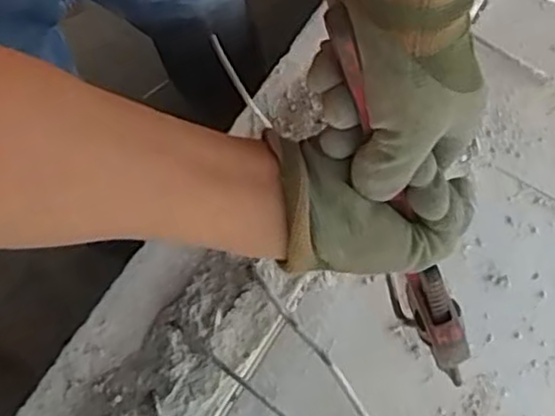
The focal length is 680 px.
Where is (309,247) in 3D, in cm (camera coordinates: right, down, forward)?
(1.8, 2.1, 36.9)

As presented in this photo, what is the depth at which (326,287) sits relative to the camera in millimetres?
586

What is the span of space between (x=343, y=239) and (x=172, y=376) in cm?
25.0

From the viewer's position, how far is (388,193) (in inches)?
14.95

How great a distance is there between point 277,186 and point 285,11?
1014 mm

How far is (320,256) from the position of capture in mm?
373

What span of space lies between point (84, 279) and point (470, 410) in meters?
0.76

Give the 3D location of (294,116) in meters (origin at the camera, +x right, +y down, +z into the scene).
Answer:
(0.017, -0.089, 0.645)

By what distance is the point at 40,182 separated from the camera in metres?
0.30

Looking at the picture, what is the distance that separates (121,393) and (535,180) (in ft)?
1.35

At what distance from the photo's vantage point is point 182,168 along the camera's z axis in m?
0.34

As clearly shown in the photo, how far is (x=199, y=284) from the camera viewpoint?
1.932 feet

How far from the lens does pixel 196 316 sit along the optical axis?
1.868ft

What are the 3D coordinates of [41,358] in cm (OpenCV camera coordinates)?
(-38.2, 24.3, 111.5)

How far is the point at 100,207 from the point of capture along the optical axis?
315 millimetres

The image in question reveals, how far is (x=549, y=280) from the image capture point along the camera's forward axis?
592 millimetres

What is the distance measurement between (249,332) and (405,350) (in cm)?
13.3
